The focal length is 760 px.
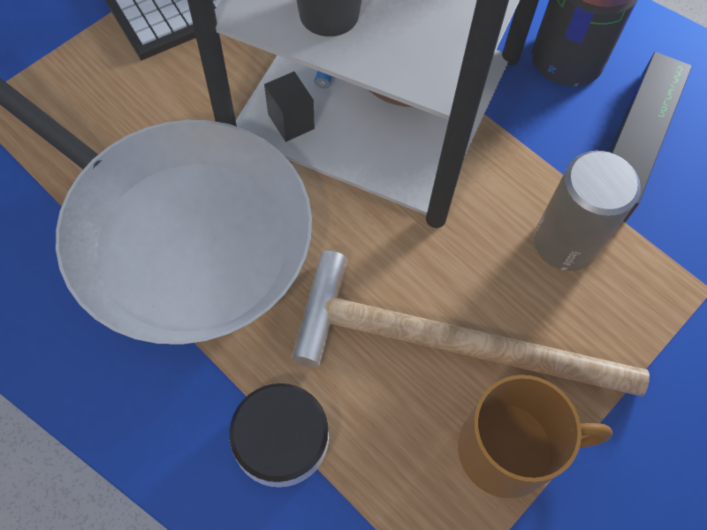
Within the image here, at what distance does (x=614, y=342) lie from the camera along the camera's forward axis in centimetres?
72.9

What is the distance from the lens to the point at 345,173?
2.608ft

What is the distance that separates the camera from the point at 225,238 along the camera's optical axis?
0.761 meters

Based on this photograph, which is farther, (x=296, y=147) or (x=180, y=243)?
(x=296, y=147)

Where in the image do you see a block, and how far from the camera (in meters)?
(290, 106), 0.767 meters

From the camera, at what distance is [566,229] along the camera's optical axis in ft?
2.278

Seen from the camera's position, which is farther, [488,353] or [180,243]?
[180,243]

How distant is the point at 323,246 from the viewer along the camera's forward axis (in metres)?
0.764

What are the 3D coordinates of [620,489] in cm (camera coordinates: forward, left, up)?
(67.1, -23.6, -19.8)

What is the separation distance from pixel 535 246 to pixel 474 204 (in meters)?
0.078

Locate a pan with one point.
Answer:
[176, 226]

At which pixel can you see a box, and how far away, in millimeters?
(649, 116), 796 millimeters

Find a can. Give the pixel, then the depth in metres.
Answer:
(279,435), 0.648 metres

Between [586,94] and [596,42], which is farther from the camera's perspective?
[586,94]

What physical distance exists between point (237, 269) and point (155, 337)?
0.362 ft

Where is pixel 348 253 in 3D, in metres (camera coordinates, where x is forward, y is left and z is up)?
(0.762, 0.005, 0.011)

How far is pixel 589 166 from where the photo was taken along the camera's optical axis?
26.32 inches

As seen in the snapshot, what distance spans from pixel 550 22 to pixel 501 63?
0.252ft

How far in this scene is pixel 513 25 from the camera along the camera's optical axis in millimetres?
819

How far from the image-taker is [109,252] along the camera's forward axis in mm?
751

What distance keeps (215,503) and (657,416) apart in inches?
16.01
